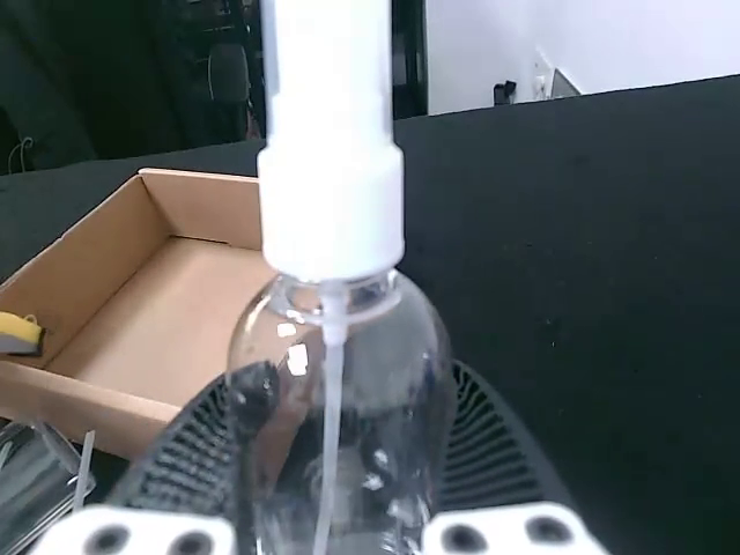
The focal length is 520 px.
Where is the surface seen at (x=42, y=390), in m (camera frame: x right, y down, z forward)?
(-0.136, 0.050, 0.224)

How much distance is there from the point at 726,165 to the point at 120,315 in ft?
1.32

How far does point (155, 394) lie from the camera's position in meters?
0.27

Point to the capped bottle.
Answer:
(335, 334)

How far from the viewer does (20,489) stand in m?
0.22

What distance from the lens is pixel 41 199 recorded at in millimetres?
424

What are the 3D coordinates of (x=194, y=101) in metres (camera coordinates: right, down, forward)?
(-0.253, -0.256, 0.794)

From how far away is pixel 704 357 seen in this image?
240 millimetres

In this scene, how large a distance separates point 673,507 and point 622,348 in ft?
0.24

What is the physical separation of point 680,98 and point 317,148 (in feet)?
1.43

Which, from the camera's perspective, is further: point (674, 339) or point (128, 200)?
point (128, 200)

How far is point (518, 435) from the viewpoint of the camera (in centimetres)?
9.6

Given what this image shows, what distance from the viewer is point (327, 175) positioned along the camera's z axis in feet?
0.27

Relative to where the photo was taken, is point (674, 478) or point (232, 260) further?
point (232, 260)

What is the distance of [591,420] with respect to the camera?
225mm

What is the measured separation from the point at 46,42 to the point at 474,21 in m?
1.30

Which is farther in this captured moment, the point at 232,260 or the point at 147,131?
the point at 147,131

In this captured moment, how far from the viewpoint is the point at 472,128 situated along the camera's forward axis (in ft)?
1.38
